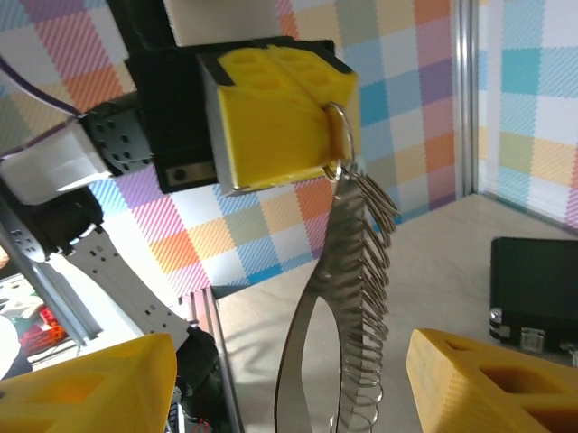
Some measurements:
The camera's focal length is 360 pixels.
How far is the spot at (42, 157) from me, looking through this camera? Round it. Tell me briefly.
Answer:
Looks like 13 inches.
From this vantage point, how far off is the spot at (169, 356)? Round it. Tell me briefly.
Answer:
Roughly 4 inches from the viewpoint.
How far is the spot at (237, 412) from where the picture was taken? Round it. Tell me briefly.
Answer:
The spot at (237, 412) sits about 21 inches away.
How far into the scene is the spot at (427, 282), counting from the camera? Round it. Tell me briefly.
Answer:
Depth: 27 inches.
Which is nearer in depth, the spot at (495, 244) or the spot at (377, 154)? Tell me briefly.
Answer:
The spot at (495, 244), I think.
